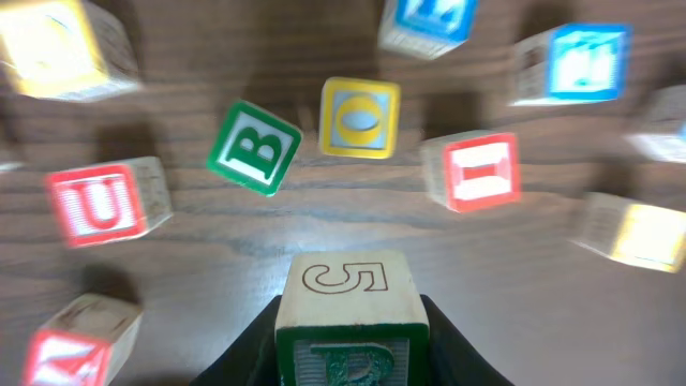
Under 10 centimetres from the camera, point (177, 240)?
No.

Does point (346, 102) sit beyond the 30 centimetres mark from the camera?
No.

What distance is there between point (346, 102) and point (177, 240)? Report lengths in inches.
4.2 inches.

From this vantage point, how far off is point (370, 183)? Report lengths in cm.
17.6 centimetres.

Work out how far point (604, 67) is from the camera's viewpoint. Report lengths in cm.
14.4 centimetres.

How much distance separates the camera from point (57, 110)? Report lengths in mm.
154 millimetres.

